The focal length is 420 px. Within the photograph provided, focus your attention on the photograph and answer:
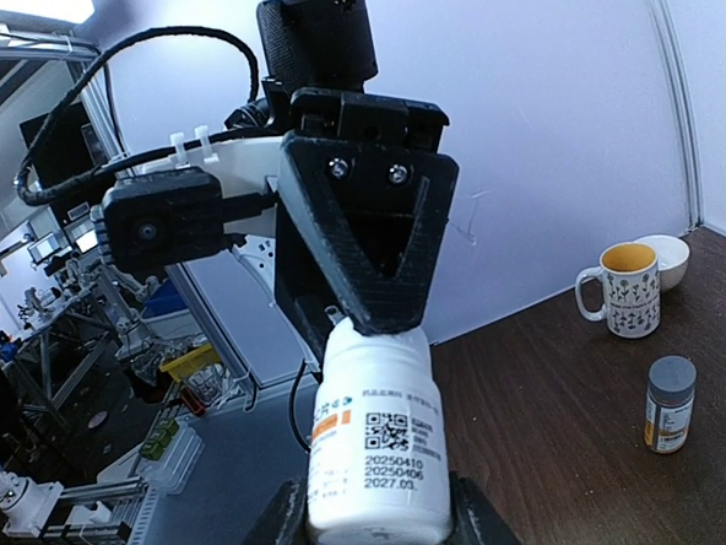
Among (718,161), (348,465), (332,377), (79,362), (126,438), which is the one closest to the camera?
(348,465)

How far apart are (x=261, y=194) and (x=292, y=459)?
53.5 centimetres

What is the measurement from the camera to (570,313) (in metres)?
0.640

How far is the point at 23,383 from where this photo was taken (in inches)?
99.37

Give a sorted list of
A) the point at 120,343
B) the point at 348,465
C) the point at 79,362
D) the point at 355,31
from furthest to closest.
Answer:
the point at 79,362
the point at 120,343
the point at 355,31
the point at 348,465

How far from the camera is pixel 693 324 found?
479 millimetres

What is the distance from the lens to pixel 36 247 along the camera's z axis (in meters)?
3.236

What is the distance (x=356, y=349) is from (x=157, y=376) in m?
1.024

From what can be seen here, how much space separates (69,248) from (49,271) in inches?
12.99

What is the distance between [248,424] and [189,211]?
0.663 m

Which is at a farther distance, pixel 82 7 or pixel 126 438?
pixel 126 438

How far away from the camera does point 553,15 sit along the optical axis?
0.563 metres

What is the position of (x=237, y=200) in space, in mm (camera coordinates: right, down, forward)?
(-53, -30, 169)

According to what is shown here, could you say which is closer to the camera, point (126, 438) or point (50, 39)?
point (50, 39)

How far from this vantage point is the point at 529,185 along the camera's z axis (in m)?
0.678

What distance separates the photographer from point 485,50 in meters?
0.589

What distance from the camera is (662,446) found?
13.52 inches

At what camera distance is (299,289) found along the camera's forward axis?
160 millimetres

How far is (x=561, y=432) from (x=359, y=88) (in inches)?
17.89

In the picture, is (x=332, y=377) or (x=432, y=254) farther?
(x=432, y=254)

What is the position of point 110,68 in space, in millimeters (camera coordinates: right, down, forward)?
(-435, -350, 566)

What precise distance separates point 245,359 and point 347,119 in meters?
0.715

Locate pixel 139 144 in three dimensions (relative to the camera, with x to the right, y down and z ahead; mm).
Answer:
(-385, -220, 622)
